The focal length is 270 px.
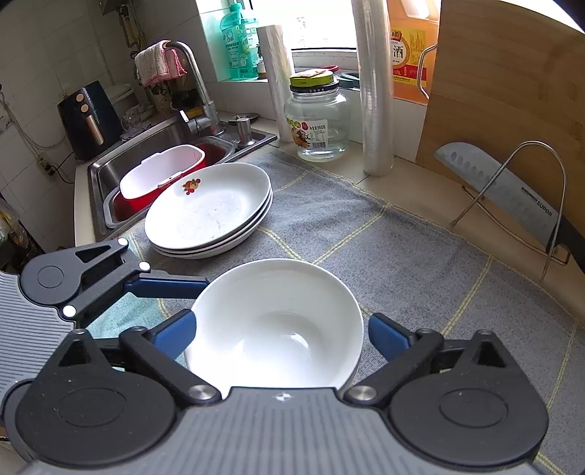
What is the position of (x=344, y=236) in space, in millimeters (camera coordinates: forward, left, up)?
(324, -74, 15)

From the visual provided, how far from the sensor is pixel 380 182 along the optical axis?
39.0 centimetres

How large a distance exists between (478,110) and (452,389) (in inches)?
12.38

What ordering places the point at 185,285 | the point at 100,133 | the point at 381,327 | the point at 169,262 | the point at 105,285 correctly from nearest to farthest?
the point at 381,327
the point at 105,285
the point at 185,285
the point at 169,262
the point at 100,133

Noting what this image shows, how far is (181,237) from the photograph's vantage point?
0.35 m

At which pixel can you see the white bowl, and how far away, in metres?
(274,325), 0.167 metres

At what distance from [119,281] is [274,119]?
0.62m

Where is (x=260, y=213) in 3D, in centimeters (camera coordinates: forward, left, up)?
(32.1, 2.7, 4.3)

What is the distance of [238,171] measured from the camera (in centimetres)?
40.1

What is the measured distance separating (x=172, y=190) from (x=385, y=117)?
34.0cm

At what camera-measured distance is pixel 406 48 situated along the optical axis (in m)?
0.29

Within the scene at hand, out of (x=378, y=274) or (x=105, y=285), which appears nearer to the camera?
(x=105, y=285)

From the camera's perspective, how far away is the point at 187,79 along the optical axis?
793 millimetres

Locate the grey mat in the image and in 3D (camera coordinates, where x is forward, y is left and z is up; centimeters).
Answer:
(402, 256), at (28.6, -13.5, -0.8)

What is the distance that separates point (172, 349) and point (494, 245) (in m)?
0.35

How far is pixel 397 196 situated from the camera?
1.183 ft

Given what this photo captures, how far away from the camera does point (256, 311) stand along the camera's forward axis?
16.9cm

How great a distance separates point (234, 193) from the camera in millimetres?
397

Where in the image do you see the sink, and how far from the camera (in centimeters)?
[106, 172], 81.0 centimeters

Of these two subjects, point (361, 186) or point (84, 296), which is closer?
point (84, 296)
